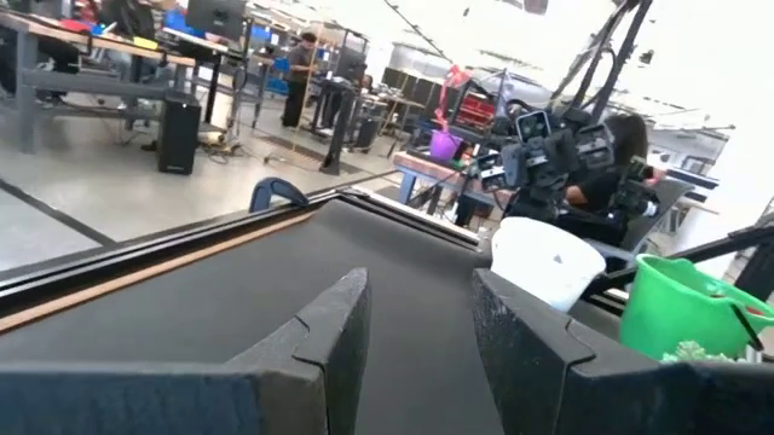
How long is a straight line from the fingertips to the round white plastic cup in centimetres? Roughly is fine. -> 43 centimetres
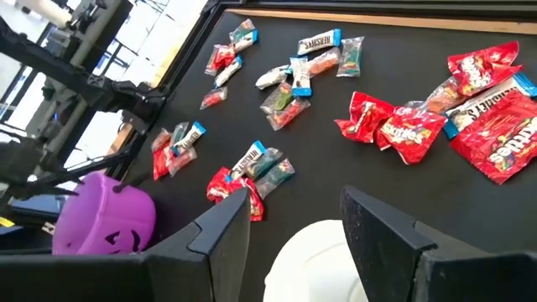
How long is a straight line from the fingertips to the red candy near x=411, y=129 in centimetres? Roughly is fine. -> 28 centimetres
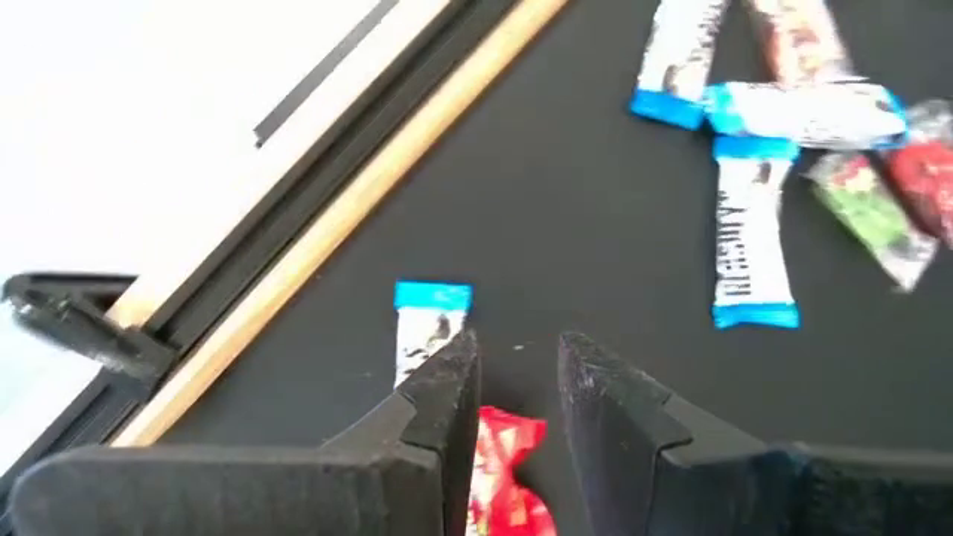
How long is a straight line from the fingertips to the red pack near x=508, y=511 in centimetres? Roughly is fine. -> 13 centimetres
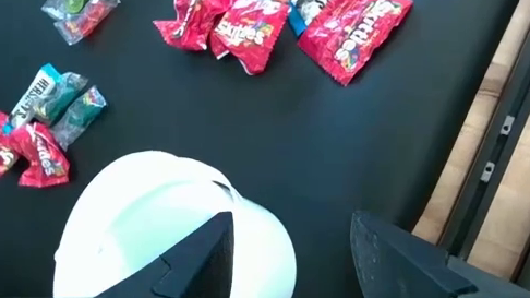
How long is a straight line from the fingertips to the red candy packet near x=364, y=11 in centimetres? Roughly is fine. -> 24 centimetres
